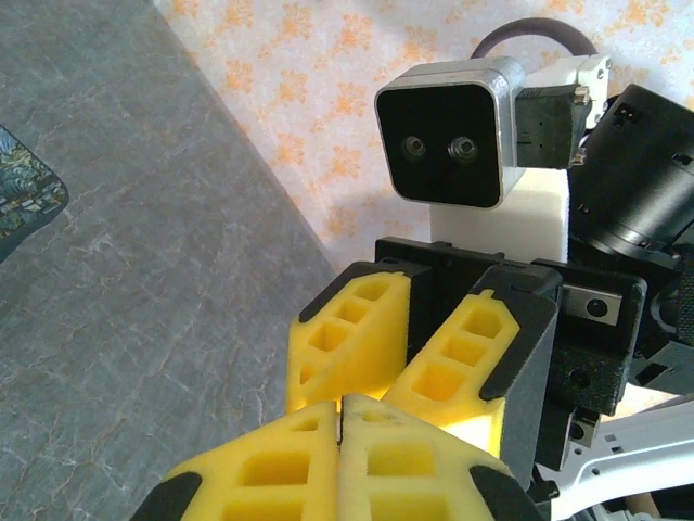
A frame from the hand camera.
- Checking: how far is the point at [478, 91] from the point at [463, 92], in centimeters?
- Around 0.5 cm.
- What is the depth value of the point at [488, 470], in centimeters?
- Somewhere near 6.2 cm.
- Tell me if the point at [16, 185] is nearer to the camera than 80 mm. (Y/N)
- N.
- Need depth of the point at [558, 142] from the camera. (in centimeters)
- The depth is 12.3 cm.
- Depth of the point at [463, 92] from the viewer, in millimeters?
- Roughly 123 mm.
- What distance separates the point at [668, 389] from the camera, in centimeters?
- 21.2 cm, roughly.
